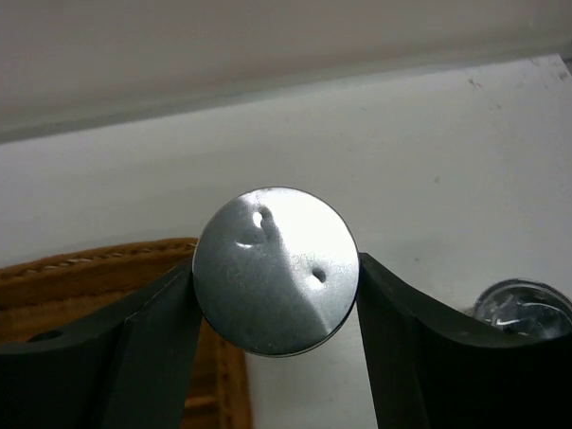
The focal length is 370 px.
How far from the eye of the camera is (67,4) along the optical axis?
1.093 ft

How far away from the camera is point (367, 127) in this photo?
40.1 cm

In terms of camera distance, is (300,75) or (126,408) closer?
(126,408)

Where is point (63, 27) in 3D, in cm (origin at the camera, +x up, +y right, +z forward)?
(17.8, -21.2, 35.6)

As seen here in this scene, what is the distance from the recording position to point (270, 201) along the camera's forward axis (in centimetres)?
12.9

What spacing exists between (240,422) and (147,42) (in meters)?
0.363

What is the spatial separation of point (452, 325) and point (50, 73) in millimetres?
476

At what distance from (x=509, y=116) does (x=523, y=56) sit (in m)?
0.090

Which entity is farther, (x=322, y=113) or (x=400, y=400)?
(x=322, y=113)

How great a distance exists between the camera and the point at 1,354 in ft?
0.150

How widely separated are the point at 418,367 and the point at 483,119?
15.44 inches

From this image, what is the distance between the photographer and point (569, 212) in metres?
0.345

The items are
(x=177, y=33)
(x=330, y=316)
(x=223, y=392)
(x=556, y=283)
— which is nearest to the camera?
(x=330, y=316)

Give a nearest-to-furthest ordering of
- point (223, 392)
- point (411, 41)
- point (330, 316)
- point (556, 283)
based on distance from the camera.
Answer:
point (330, 316)
point (223, 392)
point (556, 283)
point (411, 41)

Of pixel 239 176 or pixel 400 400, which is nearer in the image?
pixel 400 400

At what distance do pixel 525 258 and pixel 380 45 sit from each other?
27.2cm

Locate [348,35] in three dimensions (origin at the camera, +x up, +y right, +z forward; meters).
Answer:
(0.196, 0.068, 0.405)

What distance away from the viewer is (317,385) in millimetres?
307

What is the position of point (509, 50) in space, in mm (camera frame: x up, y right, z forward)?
(192, 262, 427)

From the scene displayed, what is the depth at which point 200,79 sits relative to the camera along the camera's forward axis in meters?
0.440

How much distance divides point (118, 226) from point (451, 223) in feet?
1.078

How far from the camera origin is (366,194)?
37.0cm

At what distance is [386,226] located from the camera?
35.5cm
